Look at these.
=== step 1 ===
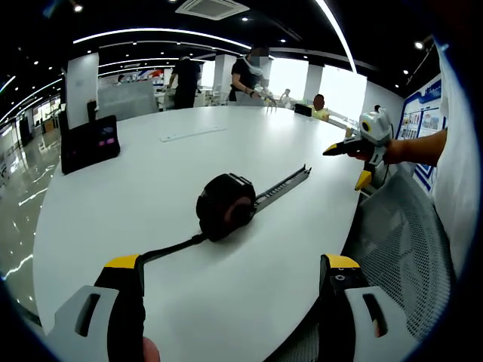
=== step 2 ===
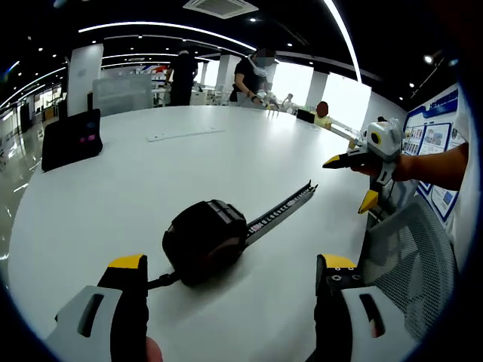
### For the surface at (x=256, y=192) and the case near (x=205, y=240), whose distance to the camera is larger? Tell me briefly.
I think the surface at (x=256, y=192).

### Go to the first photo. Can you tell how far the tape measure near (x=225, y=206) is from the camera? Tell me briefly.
That's 7 inches.

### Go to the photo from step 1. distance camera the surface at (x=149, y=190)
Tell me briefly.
12 inches.

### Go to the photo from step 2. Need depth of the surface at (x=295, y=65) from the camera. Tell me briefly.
Maybe 171 inches.

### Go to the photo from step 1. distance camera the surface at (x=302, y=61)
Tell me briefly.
It's about 160 inches away.

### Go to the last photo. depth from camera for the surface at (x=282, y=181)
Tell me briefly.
Somewhere near 15 inches.

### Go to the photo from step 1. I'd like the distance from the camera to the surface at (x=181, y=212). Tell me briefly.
Roughly 10 inches.

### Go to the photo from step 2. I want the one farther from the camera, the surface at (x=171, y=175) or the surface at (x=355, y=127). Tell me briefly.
The more distant is the surface at (x=355, y=127).

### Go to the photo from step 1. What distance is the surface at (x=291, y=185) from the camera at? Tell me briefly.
14 inches.

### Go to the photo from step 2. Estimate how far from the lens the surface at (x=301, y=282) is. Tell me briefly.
About 7 inches.

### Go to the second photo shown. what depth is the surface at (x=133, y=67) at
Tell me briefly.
The surface at (x=133, y=67) sits about 159 inches away.

